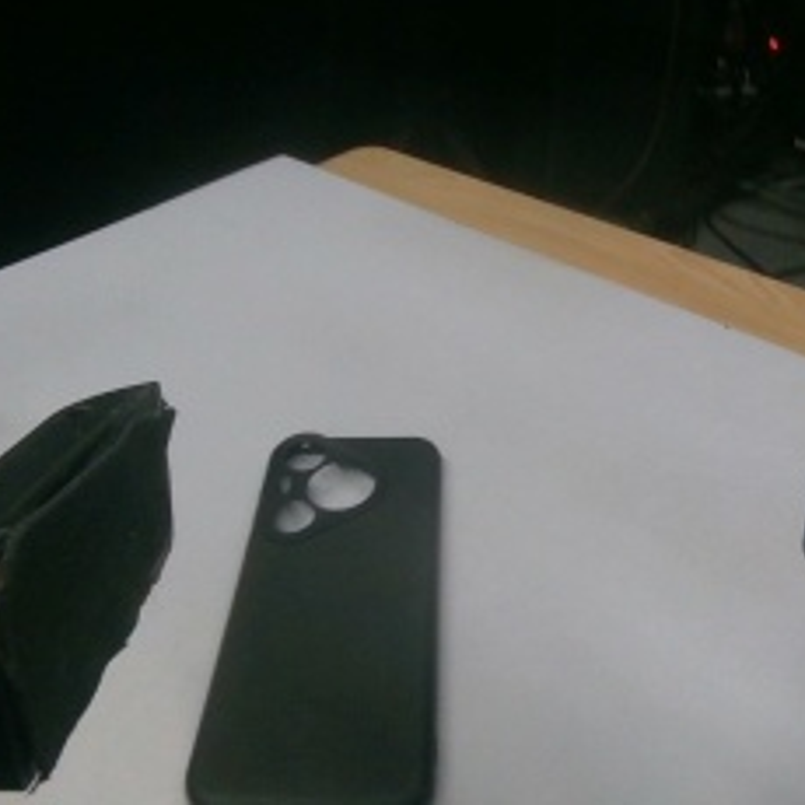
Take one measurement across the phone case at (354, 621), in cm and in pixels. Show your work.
Physical size ≈ 7.7 cm
Endpoints: (230, 618), (440, 624)
Size in the image = √((440 − 230)² + (624 − 618)²) = 210 px
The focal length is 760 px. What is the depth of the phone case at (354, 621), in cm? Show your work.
Distance = focal length × physical size / size in the image = 760 × 7.7 / 210 = 27.9 cm
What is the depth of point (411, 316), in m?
0.44
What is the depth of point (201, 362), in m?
0.42
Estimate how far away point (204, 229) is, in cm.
54.6
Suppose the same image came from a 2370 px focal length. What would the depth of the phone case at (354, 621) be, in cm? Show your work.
Distance = focal length × physical size / size in the image = 2370 × 7.7 / 210 = 86.9 cm
